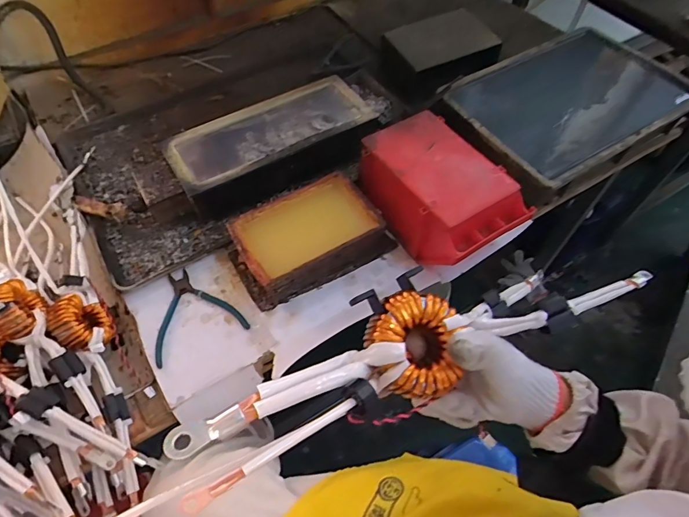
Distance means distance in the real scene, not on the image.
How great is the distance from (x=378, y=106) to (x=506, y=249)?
2.983ft

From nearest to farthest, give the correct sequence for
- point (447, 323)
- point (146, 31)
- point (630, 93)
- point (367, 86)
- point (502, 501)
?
point (447, 323) < point (502, 501) < point (367, 86) < point (146, 31) < point (630, 93)

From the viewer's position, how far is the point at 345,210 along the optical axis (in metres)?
0.630

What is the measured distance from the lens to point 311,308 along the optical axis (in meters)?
0.622

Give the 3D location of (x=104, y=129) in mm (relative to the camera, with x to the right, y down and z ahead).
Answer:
(-467, -251, 827)

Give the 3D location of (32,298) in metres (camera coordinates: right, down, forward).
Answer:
(-0.411, 0.052, 0.561)

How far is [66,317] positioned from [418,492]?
1.570 ft

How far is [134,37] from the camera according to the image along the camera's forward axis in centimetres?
98.1

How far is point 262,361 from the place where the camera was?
1.875 ft

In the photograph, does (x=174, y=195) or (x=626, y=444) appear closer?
(x=626, y=444)

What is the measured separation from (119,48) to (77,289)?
0.664m

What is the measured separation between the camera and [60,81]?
36.00 inches

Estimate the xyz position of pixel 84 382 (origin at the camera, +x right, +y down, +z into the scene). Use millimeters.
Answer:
(-310, 147, 507)

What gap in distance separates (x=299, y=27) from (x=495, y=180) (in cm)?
72.4

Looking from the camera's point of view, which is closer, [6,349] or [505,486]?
[505,486]

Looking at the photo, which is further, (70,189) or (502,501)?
(70,189)

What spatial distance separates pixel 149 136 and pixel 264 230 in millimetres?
386

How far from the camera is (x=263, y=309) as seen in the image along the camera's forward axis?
23.97 inches

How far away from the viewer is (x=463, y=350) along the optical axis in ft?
0.964

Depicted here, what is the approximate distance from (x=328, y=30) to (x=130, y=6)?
445mm

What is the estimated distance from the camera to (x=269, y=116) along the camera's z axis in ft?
2.387

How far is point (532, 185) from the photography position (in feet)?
2.294

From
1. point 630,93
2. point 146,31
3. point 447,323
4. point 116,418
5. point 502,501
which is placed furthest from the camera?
point 630,93
